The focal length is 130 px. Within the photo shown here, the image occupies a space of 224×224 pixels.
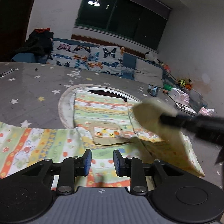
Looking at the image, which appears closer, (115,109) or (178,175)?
(178,175)

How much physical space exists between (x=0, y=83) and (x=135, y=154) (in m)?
0.460

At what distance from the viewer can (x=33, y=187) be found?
49mm

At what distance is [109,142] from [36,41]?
162.6 cm

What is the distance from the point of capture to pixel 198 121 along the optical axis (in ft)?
0.385

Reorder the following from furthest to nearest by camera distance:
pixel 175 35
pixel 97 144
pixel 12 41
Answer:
pixel 175 35
pixel 12 41
pixel 97 144

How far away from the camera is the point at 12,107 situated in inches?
9.33

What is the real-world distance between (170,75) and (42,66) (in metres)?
2.494

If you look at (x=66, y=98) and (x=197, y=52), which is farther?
(x=197, y=52)

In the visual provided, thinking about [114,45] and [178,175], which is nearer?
[178,175]

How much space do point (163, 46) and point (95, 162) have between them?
3311 mm

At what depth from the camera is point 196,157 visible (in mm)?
306

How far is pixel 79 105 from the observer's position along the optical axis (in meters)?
0.334

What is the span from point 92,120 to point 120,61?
189.4cm

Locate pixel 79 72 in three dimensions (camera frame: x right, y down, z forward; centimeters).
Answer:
(-14.7, -18.0, 55.5)

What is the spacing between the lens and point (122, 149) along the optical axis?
23.5cm

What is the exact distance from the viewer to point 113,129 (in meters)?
0.294

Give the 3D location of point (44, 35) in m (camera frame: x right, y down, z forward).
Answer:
(-0.933, -1.137, 1.414)

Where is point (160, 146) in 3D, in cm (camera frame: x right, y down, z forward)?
(10.9, 7.5, 26.4)

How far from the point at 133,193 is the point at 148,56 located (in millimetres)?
2590

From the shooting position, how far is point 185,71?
2114mm

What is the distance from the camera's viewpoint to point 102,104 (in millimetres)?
375

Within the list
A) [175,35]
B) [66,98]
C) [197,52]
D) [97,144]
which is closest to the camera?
[97,144]
